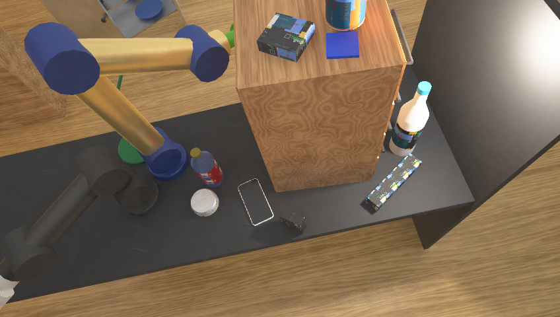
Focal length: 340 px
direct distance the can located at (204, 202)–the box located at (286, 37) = 61.3 centimetres
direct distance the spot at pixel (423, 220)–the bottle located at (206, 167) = 97.1 centimetres
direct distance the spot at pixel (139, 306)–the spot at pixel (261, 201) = 96.0 centimetres
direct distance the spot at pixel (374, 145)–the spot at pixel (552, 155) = 134.0 centimetres
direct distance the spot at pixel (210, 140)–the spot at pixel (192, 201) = 23.9 centimetres
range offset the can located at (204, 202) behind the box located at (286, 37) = 43.4 centimetres
